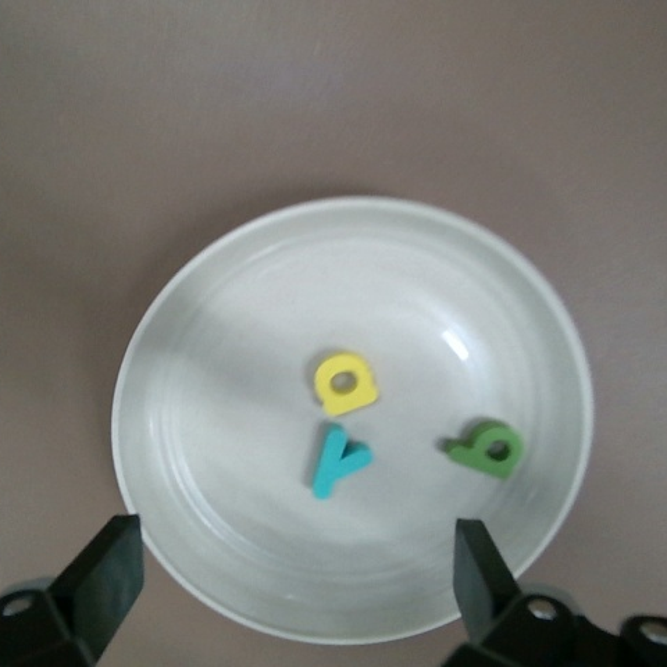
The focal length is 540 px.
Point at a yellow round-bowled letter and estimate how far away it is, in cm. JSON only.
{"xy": [348, 382], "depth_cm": 23.5}
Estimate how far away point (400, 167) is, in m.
0.222
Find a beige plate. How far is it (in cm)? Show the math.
Position in the image: (224, 278)
Opposite edges: (111, 421), (592, 421)
Apparent size = 592 - 111 = 481 px
Physical size ≈ 19.8 cm
Depth = focal length × physical size / apparent size = 540 × 19.8 / 481 = 22.2 cm
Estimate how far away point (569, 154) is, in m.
0.224
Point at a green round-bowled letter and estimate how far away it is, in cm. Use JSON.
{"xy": [487, 449], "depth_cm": 24.5}
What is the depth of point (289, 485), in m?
0.245
